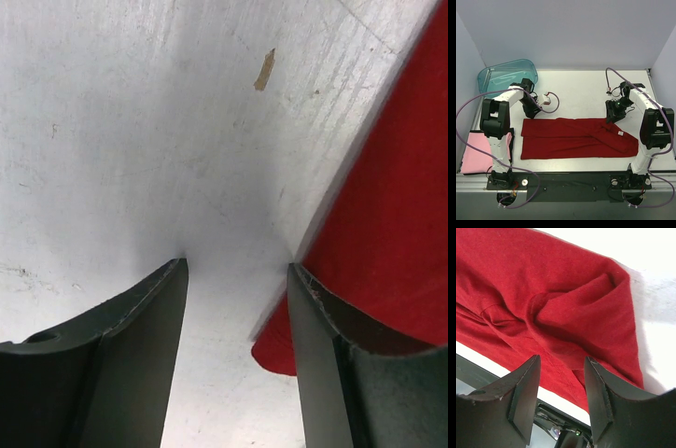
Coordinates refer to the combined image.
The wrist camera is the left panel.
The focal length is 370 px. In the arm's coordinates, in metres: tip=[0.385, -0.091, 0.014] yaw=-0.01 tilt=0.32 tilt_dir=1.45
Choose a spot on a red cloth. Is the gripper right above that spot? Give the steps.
Red cloth: pixel (438, 186)
Spot straight below the gripper: (236, 264)
Error right in the picture ≈ 0.072 m
Error up in the picture ≈ 0.038 m
Picture right, in the arm's axes = (cos(yaw), sin(yaw)) = (cos(-0.01), sin(-0.01)) = (1.000, -0.010)
Picture up, in the arm's axes = (-sin(yaw), cos(yaw)) = (0.010, 1.000)
Move = error right * picture right + error up * picture up = 0.072 * (1.000, -0.010) + 0.038 * (0.010, 1.000) = (0.072, 0.037) m
Goal = tip + move = (0.385, -0.091) + (0.072, 0.037) = (0.457, -0.054) m
Distance to move = sqrt(0.072^2 + 0.037^2) = 0.081 m
Lined up (within 0.02 m)? 0.081 >= 0.02, so no
